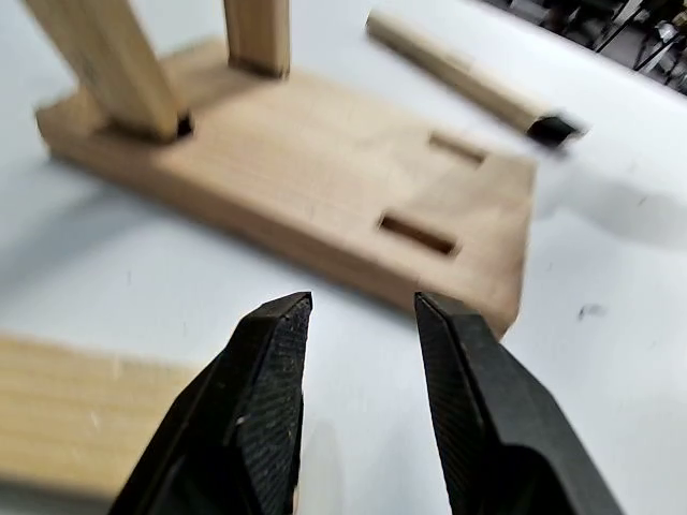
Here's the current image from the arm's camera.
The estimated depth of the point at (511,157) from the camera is 217 millimetres.
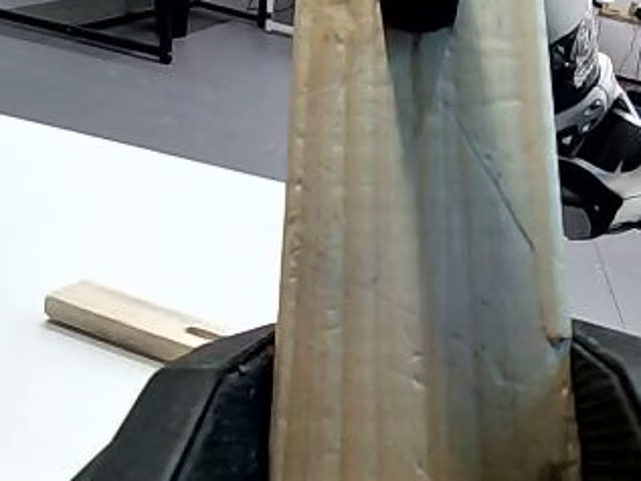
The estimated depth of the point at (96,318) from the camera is 437 millimetres.
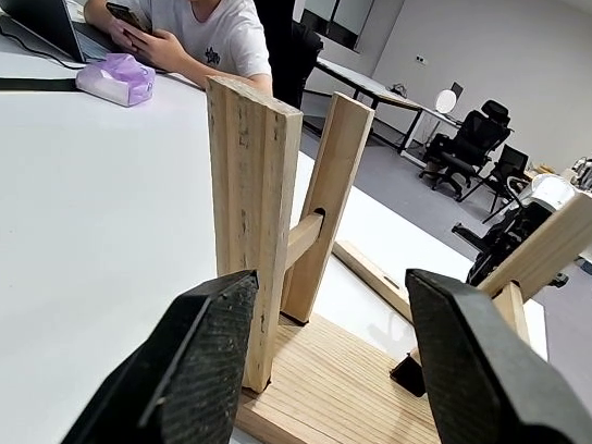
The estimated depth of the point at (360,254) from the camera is 507 millimetres.
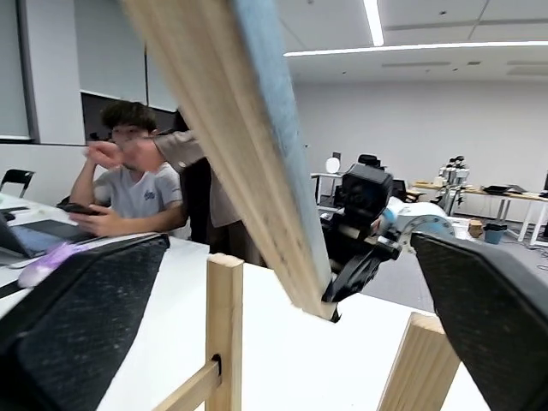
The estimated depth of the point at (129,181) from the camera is 1086 millimetres.
